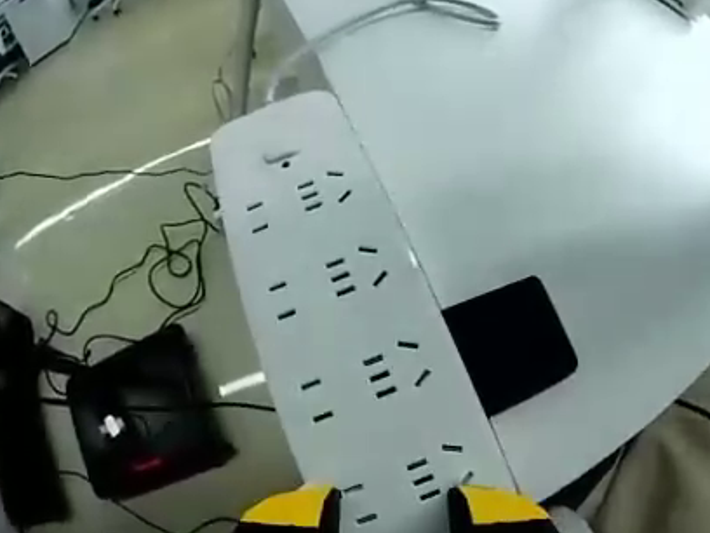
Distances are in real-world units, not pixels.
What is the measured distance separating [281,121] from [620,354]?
8.37 inches

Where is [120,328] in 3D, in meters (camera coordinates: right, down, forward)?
(-0.679, 0.150, 0.886)

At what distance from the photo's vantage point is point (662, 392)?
0.442ft

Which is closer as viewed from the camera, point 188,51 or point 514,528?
point 514,528

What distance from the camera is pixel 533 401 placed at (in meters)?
0.136

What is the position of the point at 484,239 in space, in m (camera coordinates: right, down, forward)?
(0.062, -0.014, 0.168)

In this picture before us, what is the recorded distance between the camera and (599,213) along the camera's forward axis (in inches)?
7.06

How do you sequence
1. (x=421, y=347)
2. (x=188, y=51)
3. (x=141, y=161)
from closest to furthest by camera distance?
1. (x=421, y=347)
2. (x=141, y=161)
3. (x=188, y=51)

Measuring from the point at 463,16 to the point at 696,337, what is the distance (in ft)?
1.024

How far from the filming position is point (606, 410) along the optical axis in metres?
0.133

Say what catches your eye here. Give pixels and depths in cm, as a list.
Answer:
- power strip (345, 317): 13.8 cm
- bench (627, 161): 20.3 cm

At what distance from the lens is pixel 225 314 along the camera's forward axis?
91.0cm

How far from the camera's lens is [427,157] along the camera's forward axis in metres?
0.189

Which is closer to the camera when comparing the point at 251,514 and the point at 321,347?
the point at 251,514

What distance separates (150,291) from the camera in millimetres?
931

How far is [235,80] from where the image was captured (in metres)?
0.900

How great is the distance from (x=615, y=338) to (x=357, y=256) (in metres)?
0.135

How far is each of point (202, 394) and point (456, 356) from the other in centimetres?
84.6
